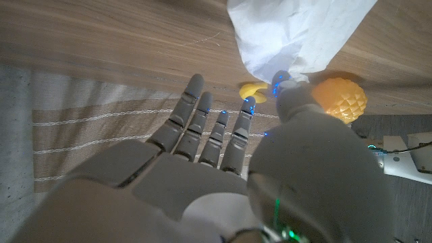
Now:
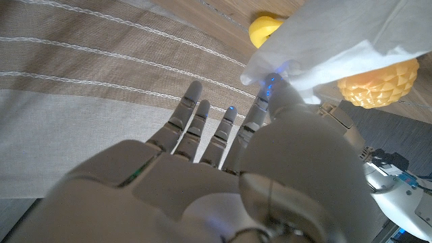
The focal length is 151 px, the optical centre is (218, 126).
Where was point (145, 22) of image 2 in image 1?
[166, 107]
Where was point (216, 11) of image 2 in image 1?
[214, 88]
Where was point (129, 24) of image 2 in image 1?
[155, 112]
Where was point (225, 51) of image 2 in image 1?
[229, 107]
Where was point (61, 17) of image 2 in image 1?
[112, 121]
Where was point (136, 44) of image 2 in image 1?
[162, 123]
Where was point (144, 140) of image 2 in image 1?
hidden
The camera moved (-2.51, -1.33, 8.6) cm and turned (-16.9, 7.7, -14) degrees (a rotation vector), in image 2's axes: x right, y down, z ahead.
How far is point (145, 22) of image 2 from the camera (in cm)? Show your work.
Same point in image 1: (166, 107)
Lens distortion: small, but non-square pixels can throw off triangulation
Estimated depth ≈ 53.6 cm
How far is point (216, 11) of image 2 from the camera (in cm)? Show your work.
Same point in image 1: (214, 88)
Lens distortion: small, but non-square pixels can throw off triangulation
Estimated depth ≈ 36.1 cm
